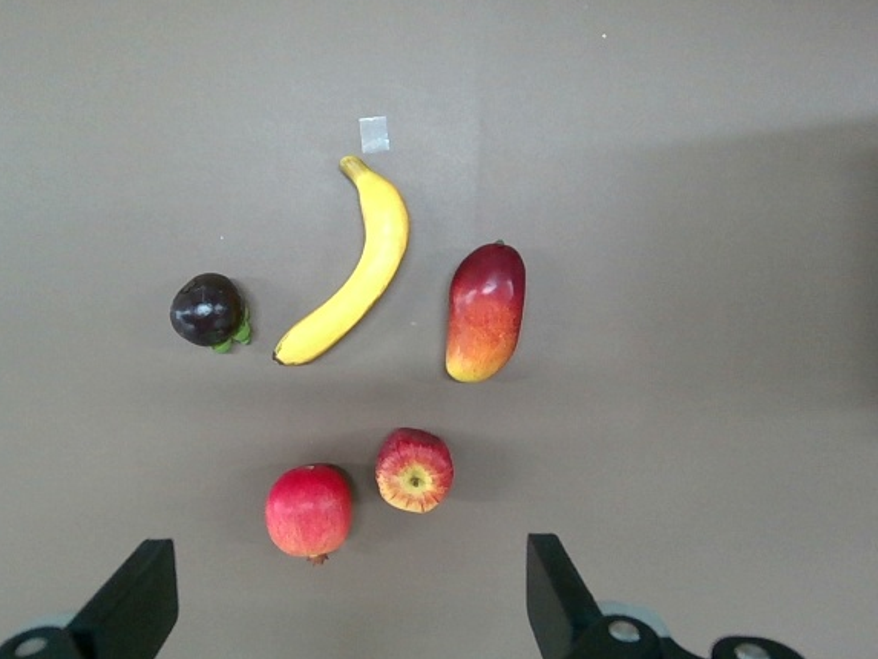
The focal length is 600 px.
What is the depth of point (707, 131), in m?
0.519
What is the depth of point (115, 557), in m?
0.575
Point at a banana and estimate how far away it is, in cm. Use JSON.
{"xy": [380, 255], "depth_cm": 50.0}
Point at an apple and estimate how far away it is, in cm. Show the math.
Position in the image: (416, 469)
Edge pixels: (413, 429), (413, 512)
Apparent size = 512 − 429 = 83 px
Actual size ≈ 7.0 cm
Distance from the camera = focal length × actual size / apparent size = 600 × 7.0 / 83 = 50.6 cm
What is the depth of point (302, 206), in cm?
52.8
